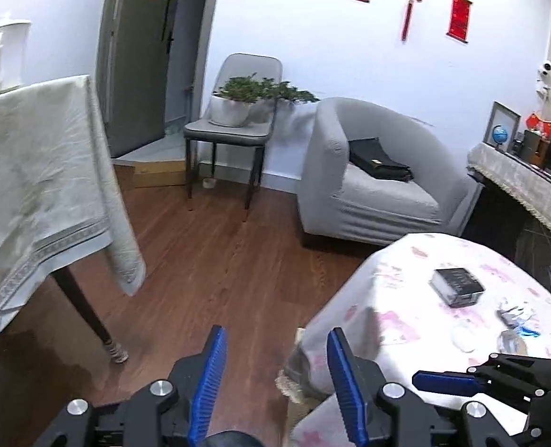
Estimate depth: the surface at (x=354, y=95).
Roughly 151.1 cm
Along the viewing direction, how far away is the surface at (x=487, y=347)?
Roughly 25.3 cm
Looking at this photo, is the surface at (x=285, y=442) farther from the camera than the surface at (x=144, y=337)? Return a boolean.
False
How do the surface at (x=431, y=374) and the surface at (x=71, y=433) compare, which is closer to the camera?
The surface at (x=71, y=433)
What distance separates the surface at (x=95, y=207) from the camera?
Roughly 39.8 cm
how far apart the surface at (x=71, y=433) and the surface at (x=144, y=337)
Roughly 84.0 cm
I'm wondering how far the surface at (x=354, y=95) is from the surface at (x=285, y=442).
Roughly 164.6 cm
